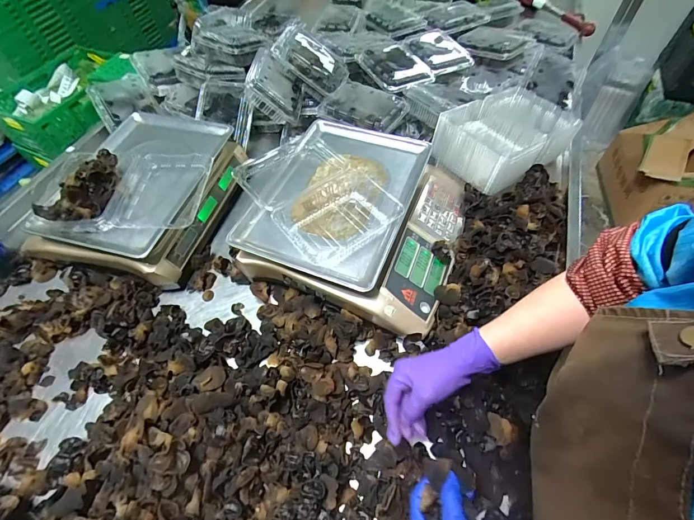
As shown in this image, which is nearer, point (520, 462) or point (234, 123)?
point (520, 462)

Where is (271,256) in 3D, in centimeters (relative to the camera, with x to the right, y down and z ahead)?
(-11.6, -0.6, 53.8)

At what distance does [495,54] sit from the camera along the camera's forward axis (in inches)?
33.03

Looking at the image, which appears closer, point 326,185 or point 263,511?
point 263,511

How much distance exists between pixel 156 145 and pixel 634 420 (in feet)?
2.67

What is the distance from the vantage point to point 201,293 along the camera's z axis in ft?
2.12

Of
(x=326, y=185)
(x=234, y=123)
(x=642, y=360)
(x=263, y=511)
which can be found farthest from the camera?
(x=234, y=123)

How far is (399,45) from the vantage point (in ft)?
2.88

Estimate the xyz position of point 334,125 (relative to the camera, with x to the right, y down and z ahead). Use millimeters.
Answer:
(-26, -275, 720)

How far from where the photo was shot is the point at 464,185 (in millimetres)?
718

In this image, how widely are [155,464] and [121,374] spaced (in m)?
0.18

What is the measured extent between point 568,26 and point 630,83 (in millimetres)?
997

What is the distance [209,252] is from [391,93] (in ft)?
1.70

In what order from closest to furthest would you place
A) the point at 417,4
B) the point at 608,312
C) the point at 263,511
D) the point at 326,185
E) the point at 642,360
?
the point at 642,360 → the point at 608,312 → the point at 263,511 → the point at 326,185 → the point at 417,4

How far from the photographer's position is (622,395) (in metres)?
0.24

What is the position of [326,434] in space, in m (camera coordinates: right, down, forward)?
(-0.028, 0.233, 0.472)

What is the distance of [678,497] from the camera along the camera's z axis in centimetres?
18.7

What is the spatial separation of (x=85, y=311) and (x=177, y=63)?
0.64 metres

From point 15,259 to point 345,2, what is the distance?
44.90 inches

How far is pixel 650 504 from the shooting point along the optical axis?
19.8cm

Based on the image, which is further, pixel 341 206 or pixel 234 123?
pixel 234 123

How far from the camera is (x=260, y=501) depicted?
0.45 meters

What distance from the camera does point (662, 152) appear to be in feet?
4.39
